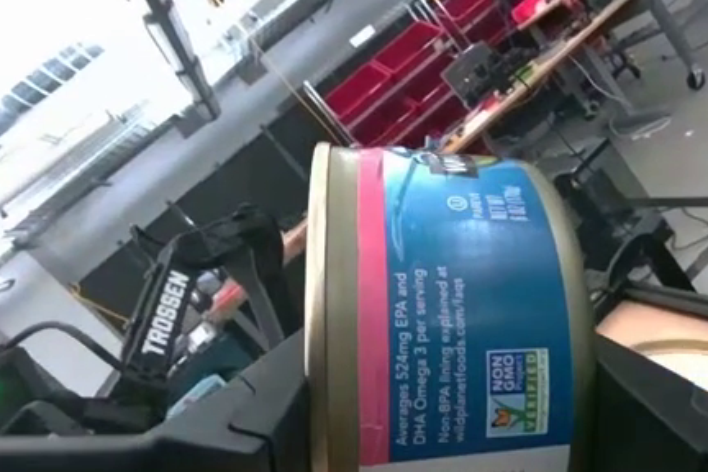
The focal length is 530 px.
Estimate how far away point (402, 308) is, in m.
0.077
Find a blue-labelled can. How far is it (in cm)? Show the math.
Position in the image: (449, 320)
Opposite edges: (307, 339), (591, 336)
Size in pixels = √((591 − 307)² + (339 − 336)²) = 284 px
True size ≈ 4.3 cm
Distance = focal length × true size / size in pixels = 530 × 4.3 / 284 = 8.0 cm
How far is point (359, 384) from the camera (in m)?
0.074
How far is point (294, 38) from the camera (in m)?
4.567
